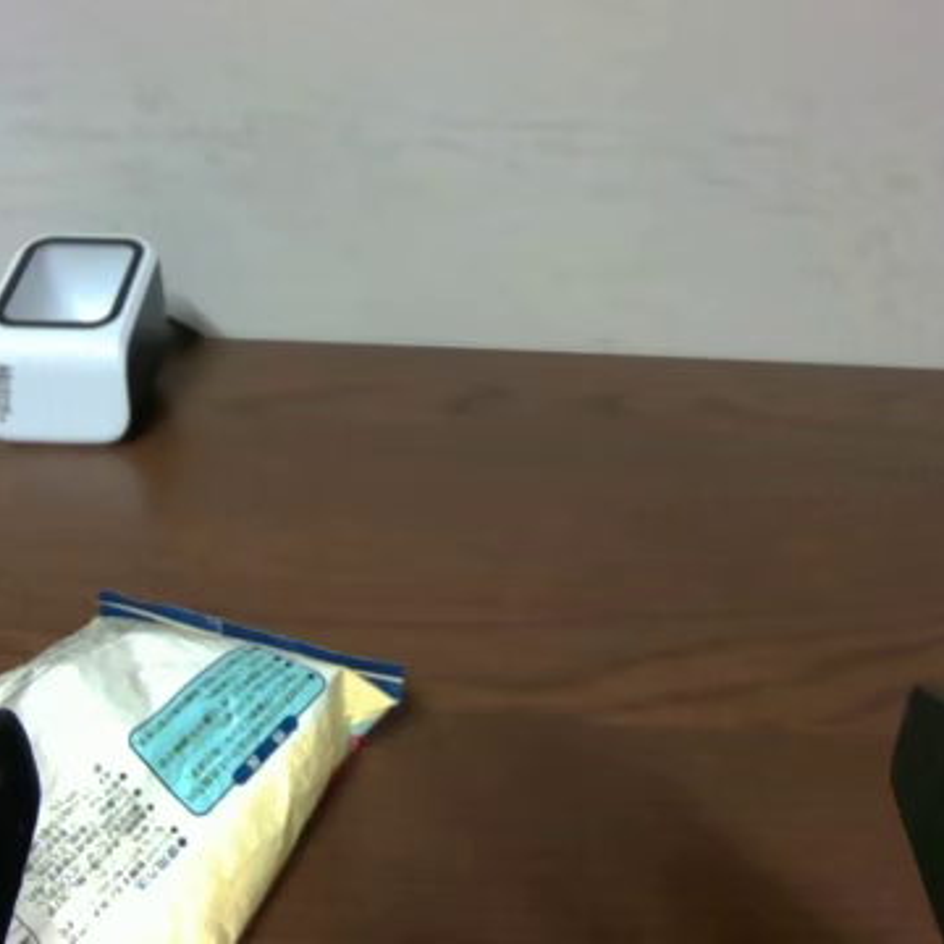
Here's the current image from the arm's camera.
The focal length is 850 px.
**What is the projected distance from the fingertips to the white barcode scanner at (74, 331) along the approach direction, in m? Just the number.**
0.366

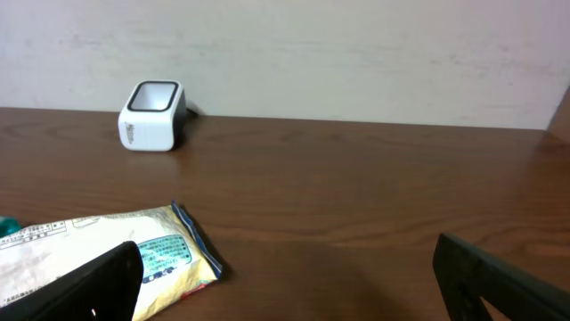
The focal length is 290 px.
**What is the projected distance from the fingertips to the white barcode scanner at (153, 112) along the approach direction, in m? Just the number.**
0.367

